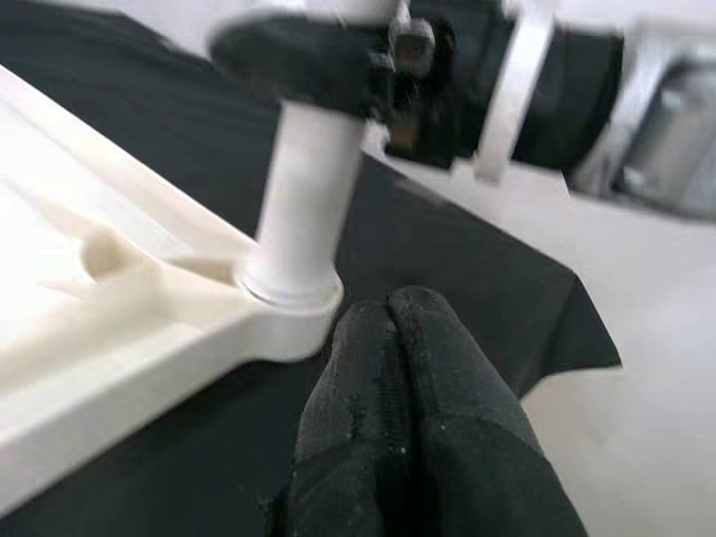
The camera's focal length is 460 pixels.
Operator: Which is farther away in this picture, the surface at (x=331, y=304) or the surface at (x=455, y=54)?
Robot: the surface at (x=331, y=304)
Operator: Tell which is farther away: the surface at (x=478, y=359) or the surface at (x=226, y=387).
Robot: the surface at (x=226, y=387)
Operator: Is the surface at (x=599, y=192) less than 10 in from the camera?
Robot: yes
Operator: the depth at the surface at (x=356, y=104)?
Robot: ~6.0 in
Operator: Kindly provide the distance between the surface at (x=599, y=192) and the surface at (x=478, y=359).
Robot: ~4.2 in
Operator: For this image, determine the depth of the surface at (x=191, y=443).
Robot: ~7.8 in
